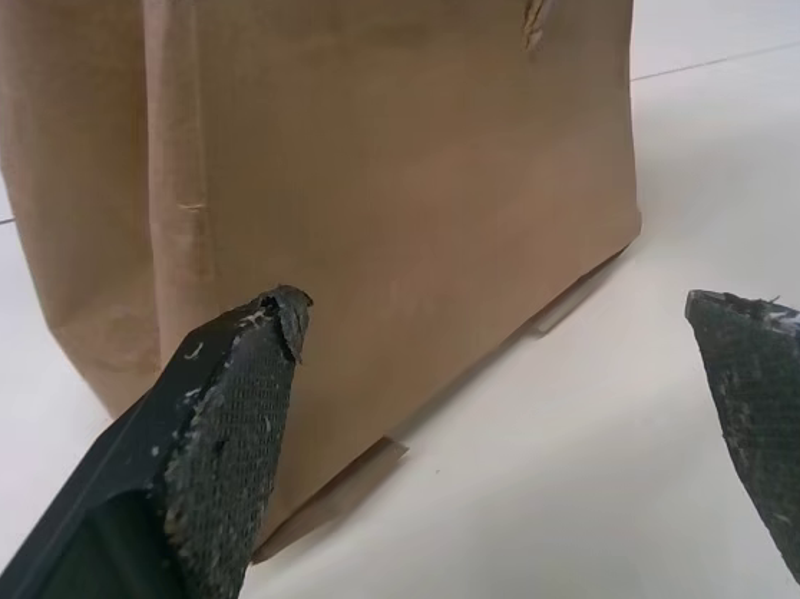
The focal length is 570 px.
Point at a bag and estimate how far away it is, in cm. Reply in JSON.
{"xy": [198, 201], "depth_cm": 10.8}
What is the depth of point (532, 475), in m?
0.190
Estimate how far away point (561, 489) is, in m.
0.186
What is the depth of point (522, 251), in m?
0.206
